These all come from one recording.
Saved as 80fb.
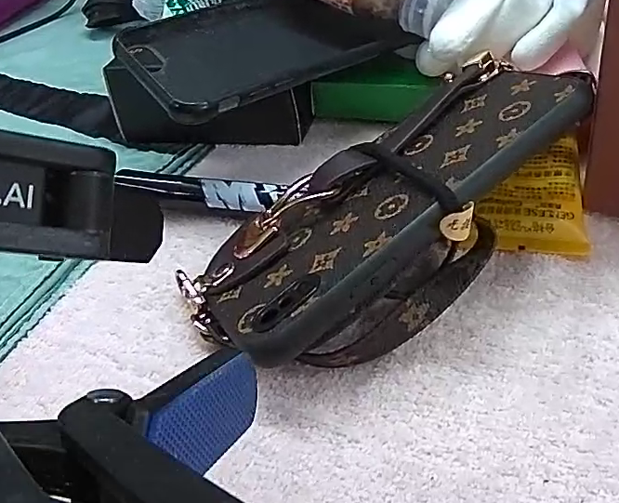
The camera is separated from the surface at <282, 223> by 23.1 cm.
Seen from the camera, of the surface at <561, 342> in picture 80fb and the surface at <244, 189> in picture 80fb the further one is the surface at <244, 189> in picture 80fb.
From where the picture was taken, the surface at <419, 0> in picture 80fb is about 28.3 cm away.
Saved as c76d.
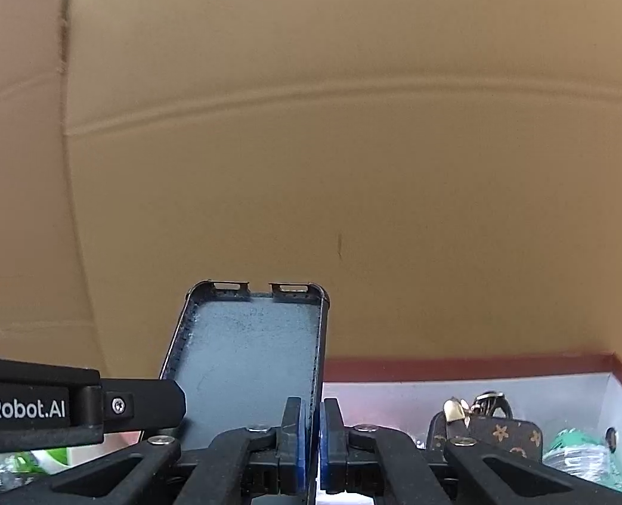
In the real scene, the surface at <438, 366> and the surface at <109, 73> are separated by 32.4 cm, point to point.
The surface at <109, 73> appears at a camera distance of 29.4 cm.
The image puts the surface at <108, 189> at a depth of 31.2 cm.
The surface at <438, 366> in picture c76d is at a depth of 29.2 cm.
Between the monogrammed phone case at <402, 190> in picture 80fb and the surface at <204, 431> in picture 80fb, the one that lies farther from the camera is the monogrammed phone case at <402, 190> in picture 80fb.
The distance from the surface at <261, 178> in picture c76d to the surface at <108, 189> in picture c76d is 12.3 cm.
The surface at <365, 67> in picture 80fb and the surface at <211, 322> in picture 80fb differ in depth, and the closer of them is the surface at <211, 322> in picture 80fb.
